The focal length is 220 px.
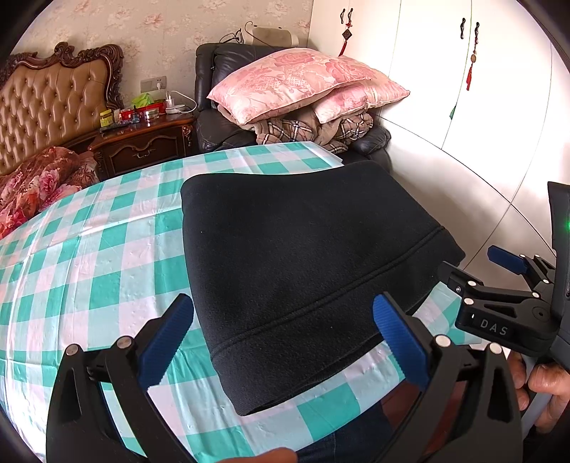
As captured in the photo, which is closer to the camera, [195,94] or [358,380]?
[358,380]

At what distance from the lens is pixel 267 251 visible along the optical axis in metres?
0.23

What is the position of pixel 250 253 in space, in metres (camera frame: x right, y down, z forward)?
(-0.035, 0.019, 0.222)

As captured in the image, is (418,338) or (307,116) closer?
(418,338)

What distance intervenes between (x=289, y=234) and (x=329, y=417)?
201 millimetres

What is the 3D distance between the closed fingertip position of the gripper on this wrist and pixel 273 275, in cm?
7.5

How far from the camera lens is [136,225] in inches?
12.63

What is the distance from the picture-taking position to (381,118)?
98.0 centimetres

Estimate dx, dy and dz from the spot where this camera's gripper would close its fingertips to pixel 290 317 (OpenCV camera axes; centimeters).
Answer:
(0.5, 3.3, 3.9)

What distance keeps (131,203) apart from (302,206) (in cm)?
34.5

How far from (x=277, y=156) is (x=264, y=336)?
468 mm

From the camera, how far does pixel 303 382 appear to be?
13.1 cm

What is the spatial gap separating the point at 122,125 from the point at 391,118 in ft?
4.75

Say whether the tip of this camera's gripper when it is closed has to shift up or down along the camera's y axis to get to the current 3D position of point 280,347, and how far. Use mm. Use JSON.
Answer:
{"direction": "down", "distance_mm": 49}

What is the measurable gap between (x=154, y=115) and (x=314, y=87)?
85.3cm

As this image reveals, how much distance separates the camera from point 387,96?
0.79 meters

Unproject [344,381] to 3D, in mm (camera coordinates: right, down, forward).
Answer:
(61, 150, 182)

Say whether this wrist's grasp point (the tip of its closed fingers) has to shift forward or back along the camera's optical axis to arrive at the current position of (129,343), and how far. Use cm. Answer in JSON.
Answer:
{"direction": "back", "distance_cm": 7.1}

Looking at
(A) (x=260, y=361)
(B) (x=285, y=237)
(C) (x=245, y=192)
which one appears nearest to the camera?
(A) (x=260, y=361)

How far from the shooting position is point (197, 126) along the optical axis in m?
0.85

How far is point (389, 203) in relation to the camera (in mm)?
275

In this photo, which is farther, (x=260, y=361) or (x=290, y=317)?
(x=290, y=317)

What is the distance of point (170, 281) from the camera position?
0.837 feet

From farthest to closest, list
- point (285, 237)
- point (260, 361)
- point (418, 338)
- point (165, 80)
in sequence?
point (165, 80), point (285, 237), point (260, 361), point (418, 338)

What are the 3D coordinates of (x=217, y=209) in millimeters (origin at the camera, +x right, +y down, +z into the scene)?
(-80, -31, 254)

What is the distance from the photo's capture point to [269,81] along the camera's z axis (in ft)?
2.16

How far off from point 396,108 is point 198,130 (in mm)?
950
